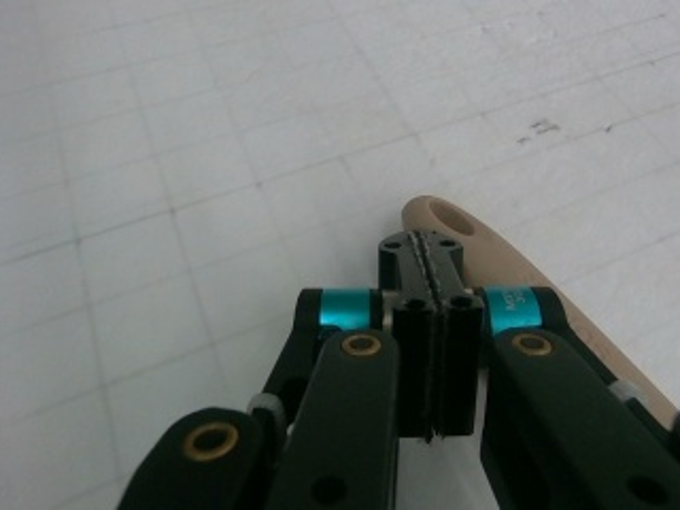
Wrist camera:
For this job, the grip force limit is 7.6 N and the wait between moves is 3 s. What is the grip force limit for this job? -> The grip force limit is 7.6 N.
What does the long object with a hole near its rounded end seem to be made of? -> It seems to be made of wood.
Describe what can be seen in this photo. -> A black robot gripper with teal parts reaches in from the bottom of the view, with its jaws closed. Behind it lies a long beige object with a rounded end and a hole in it. They are over a pale surface marked with a faint grid and a few dark smudges.
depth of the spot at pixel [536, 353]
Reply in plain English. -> In camera coordinates, the spot at pixel [536, 353] has a depth of 6.4 cm.
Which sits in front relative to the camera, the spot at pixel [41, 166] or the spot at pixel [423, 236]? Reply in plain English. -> The spot at pixel [41, 166] and the spot at pixel [423, 236] differ in depth, and the closer of them is the spot at pixel [423, 236].
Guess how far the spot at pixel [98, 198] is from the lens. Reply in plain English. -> The spot at pixel [98, 198] is at a depth of 12.5 cm.
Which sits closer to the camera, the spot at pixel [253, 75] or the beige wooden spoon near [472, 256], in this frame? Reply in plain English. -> From the camera's viewpoint, the closer of the spot at pixel [253, 75] and the beige wooden spoon near [472, 256] is the beige wooden spoon near [472, 256].
